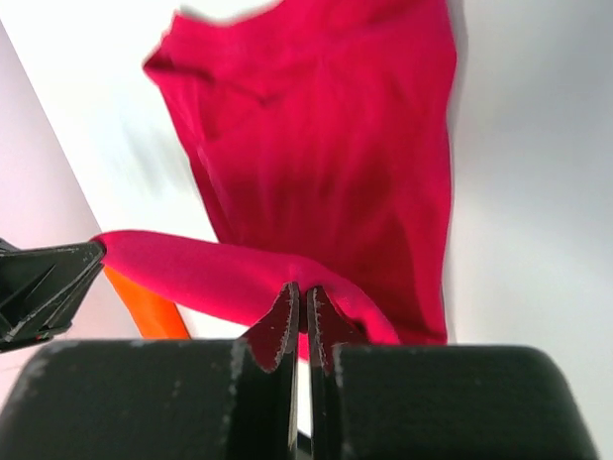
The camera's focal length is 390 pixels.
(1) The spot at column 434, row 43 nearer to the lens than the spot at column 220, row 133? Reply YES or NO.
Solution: YES
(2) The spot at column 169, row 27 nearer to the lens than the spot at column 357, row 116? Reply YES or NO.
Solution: NO
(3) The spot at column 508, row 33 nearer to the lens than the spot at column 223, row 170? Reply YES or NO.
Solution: YES
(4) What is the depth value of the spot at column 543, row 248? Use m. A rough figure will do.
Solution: 0.18 metres
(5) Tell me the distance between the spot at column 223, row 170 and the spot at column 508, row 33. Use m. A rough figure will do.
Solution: 0.22 metres
